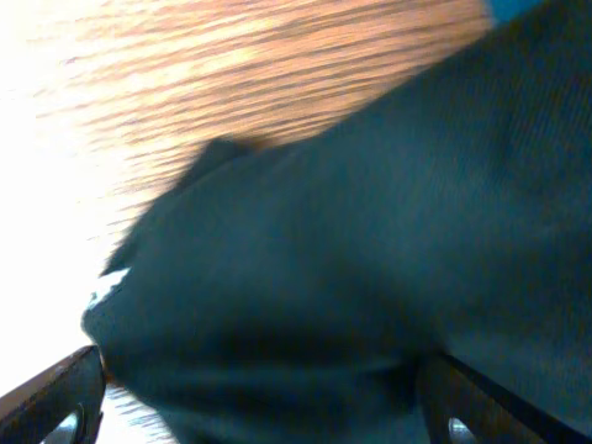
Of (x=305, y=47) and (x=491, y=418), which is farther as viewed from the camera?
(x=305, y=47)

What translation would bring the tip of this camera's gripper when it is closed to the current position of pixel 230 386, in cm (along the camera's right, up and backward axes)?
(-1.0, -0.7, -0.5)

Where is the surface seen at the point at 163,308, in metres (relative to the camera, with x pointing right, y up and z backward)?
(-0.033, -0.022, -0.097)

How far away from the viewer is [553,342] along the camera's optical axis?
107mm

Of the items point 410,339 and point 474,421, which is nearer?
point 474,421

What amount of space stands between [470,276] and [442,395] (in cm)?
3.3

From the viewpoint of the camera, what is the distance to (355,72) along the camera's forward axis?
103 millimetres

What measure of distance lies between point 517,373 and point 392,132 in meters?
0.070

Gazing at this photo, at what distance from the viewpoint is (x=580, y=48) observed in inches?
4.05

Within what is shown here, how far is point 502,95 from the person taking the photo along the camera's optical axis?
0.102 m

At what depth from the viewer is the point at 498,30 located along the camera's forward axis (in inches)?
4.14

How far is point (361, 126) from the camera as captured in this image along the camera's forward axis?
0.331ft

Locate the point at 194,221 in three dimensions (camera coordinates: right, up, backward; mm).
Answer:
(-25, 0, -97)

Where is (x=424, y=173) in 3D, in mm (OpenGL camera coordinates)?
(32, 12, -101)

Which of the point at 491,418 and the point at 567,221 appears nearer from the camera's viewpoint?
the point at 491,418

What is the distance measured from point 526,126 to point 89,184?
10.9 centimetres

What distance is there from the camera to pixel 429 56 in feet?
0.346

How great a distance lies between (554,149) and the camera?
0.104 metres

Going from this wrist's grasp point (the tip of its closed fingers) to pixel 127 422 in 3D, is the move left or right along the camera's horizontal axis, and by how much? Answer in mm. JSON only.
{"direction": "left", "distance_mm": 36}

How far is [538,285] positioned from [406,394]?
44mm

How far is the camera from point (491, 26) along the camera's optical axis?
10.7 cm

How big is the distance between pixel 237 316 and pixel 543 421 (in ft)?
0.209

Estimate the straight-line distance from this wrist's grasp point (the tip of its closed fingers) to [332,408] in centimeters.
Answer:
2.3

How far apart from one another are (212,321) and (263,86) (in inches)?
2.35
